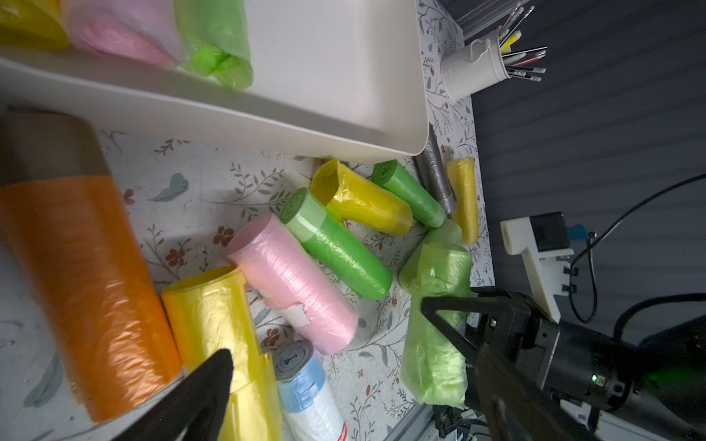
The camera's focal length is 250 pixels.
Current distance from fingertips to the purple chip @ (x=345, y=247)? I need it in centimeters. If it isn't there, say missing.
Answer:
missing
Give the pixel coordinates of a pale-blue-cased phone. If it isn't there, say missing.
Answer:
missing
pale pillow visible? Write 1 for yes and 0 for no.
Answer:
0
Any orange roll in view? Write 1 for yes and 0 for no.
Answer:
1
